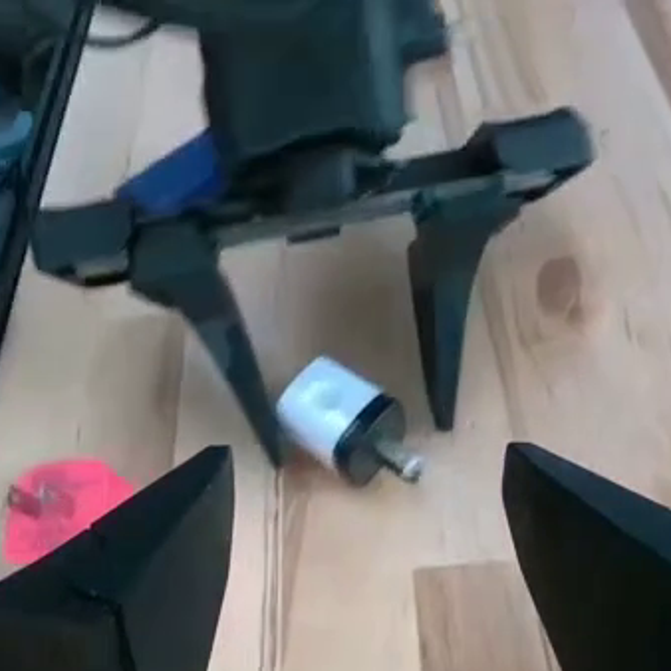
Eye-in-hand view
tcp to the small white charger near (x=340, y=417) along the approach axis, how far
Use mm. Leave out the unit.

92

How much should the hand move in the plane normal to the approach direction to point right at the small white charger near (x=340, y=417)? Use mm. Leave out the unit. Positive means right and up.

(-5, -36)

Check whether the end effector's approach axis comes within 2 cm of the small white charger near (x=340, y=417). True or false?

False

